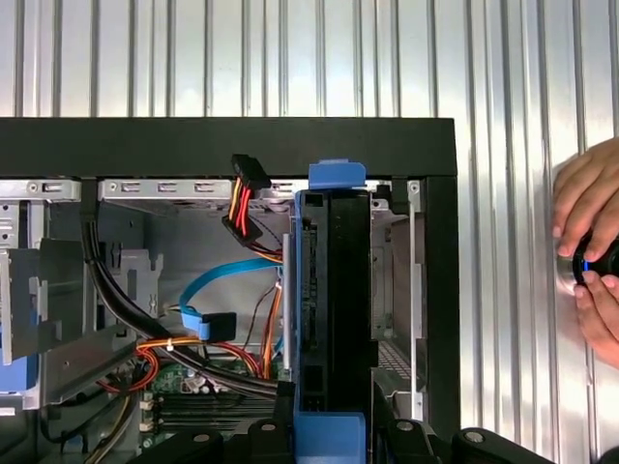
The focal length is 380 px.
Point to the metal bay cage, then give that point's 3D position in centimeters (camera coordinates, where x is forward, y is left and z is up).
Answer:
(398, 291), at (36.8, -8.6, -5.3)

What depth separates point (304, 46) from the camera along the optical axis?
0.410 meters

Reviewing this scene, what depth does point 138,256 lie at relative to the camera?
33.7 centimetres

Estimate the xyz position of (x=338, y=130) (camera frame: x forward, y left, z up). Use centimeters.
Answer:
(22.5, -1.7, 6.3)

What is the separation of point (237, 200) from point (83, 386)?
17.7 cm

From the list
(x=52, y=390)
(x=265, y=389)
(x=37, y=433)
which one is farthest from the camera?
(x=37, y=433)

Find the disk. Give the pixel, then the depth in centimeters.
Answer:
(334, 301), 12.5 centimeters

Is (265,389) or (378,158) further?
(265,389)

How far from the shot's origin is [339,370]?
12.4 centimetres

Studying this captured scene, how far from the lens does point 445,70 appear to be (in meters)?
0.411

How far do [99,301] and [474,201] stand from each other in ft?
1.208

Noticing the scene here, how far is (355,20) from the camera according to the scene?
0.411 metres

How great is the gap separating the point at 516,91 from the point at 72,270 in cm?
45.3

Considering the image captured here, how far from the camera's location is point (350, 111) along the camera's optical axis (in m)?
0.408

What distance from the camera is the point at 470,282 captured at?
405 mm

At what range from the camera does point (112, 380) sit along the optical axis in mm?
349

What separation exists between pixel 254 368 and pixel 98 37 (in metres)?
0.383

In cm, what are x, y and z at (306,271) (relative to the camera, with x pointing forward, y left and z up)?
(12.6, 0.1, -1.1)

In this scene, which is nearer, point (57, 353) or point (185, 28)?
point (57, 353)
